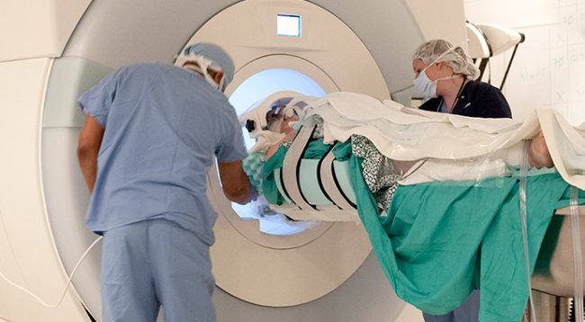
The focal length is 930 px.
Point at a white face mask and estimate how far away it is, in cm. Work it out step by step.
Position in the image: (429, 84)
Edges: (420, 93), (454, 47)
Size in the image = sqrt((454 - 420)**2 + (93 - 47)**2) = 57 px
Physical size ~ 25.8 cm
Depth = focal length * physical size / size in the image = 930 * 25.8 / 57 = 420.9 cm
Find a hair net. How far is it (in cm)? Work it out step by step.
Position in the image: (446, 57)
Edges: (418, 46), (479, 70)
Size in the image = sqrt((479 - 418)**2 + (70 - 46)**2) = 66 px
Physical size ~ 29.2 cm
Depth = focal length * physical size / size in the image = 930 * 29.2 / 66 = 411.5 cm
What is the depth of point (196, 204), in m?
3.304
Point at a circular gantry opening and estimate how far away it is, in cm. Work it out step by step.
Position in the image: (253, 101)
Edges: (269, 232), (271, 68)
Size in the image = sqrt((271 - 269)**2 + (232 - 68)**2) = 164 px
Physical size ~ 72.0 cm
Depth = focal length * physical size / size in the image = 930 * 72.0 / 164 = 408.3 cm
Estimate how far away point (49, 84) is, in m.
3.545
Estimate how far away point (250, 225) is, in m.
3.918
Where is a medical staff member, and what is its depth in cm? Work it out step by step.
Position in the image: (454, 83)
Edges: (414, 52), (510, 117)
Size in the image = sqrt((510 - 414)**2 + (117 - 52)**2) = 116 px
Physical size ~ 52.3 cm
Depth = focal length * physical size / size in the image = 930 * 52.3 / 116 = 419.3 cm
